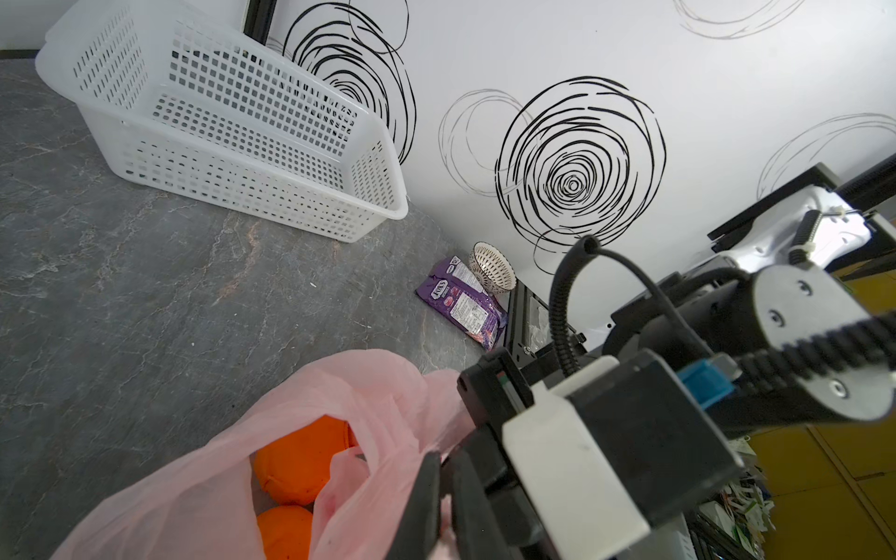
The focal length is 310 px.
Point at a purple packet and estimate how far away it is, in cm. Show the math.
Pixel: (452, 292)
Edge pixels: (430, 270), (503, 328)
Size in pixels = √((503 − 430)² + (328 − 270)²) = 93 px
Physical size ≈ 16.5 cm
Distance from the camera = focal length × physical size / size in pixels = 310 × 16.5 / 93 = 55.0 cm
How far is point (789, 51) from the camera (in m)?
0.481
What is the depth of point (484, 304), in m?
0.563
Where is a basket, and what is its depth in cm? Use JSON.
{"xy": [213, 123], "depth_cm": 45.9}
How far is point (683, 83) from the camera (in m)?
0.528
